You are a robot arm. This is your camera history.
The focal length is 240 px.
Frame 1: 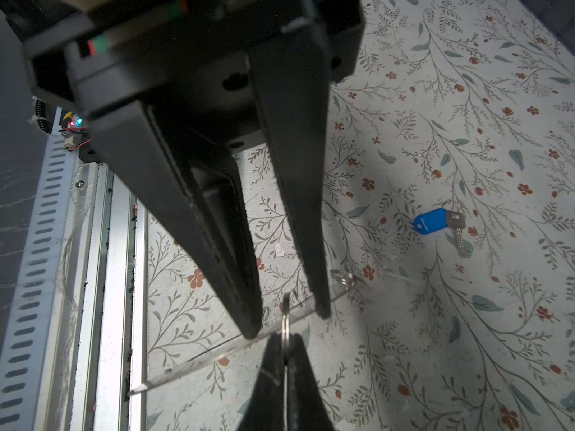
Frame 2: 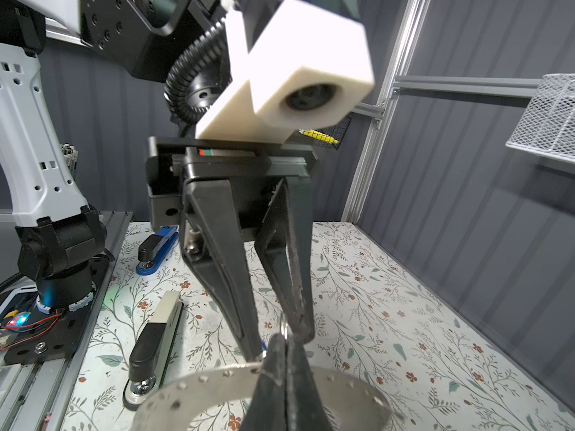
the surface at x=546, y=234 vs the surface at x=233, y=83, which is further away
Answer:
the surface at x=546, y=234
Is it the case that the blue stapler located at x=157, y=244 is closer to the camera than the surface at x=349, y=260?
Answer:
yes
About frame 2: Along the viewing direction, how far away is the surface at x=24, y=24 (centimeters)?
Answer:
about 27.6 centimetres
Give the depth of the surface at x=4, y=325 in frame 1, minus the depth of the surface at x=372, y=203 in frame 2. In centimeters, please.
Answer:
-63.0 centimetres
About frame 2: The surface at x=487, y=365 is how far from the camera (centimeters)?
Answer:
about 45.8 centimetres
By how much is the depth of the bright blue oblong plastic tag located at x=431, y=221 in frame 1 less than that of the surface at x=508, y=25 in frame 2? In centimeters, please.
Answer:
21.2 centimetres
